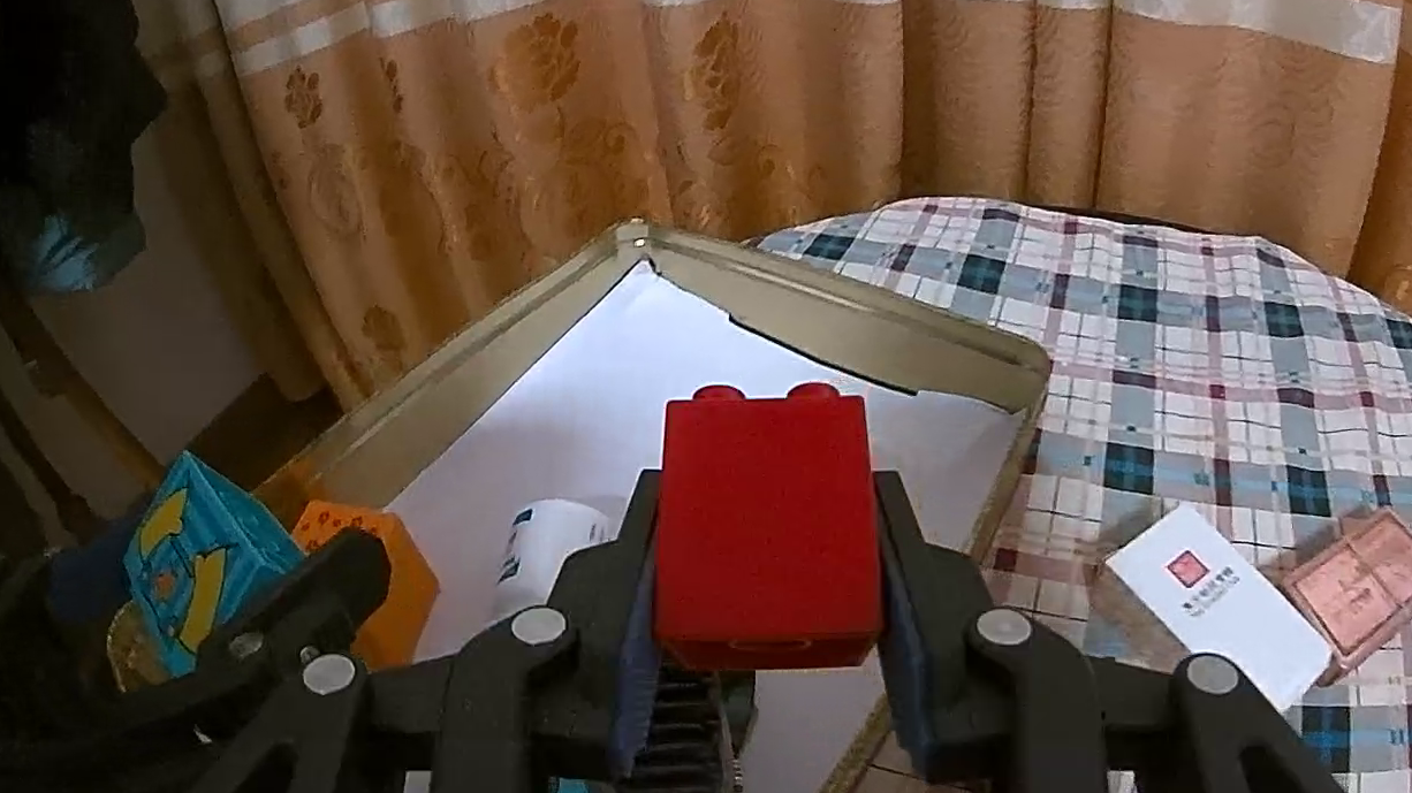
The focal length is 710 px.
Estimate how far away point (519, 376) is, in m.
0.284
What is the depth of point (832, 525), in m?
0.094
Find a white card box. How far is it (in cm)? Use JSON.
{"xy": [1217, 610], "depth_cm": 16.2}
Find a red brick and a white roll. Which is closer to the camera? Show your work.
Red brick: at (771, 530), depth: about 9.5 cm
White roll: at (549, 541), depth: about 18.7 cm
Compare the depths: 9.5 < 18.7
Closer to the camera: red brick
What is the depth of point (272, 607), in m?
0.089
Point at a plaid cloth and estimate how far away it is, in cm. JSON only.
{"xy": [1275, 391], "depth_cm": 25.3}
